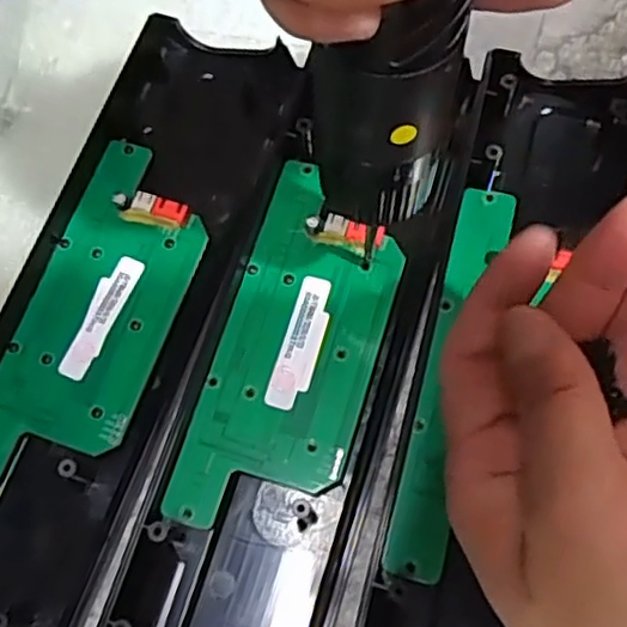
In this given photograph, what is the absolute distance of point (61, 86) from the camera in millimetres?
318

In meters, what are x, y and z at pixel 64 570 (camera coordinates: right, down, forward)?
(-0.086, 0.088, 0.250)

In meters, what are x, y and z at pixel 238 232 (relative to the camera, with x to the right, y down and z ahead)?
(-0.028, -0.030, 0.277)

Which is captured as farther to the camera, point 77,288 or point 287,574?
point 77,288

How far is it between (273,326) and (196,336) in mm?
29

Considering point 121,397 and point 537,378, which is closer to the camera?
point 537,378

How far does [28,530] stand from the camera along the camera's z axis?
25.1 cm

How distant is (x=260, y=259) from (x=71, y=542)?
0.12 m

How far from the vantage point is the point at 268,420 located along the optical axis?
0.829ft

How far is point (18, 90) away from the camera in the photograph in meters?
0.32

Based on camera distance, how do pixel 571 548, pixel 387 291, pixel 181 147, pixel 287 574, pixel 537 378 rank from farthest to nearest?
pixel 181 147 > pixel 387 291 > pixel 287 574 > pixel 537 378 > pixel 571 548

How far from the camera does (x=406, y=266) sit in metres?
0.27

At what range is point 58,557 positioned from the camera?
0.25 meters

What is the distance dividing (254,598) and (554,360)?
12.8 centimetres

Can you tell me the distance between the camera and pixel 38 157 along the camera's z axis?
306 millimetres

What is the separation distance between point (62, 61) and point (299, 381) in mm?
182

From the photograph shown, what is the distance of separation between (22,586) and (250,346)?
0.11 meters

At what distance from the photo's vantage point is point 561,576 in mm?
147

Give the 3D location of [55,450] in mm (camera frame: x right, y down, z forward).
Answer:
(-91, 48, 256)

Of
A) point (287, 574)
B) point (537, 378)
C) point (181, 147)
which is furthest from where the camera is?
point (181, 147)

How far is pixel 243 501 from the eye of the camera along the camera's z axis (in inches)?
9.89

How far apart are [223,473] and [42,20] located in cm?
22.1

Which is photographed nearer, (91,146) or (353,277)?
(353,277)
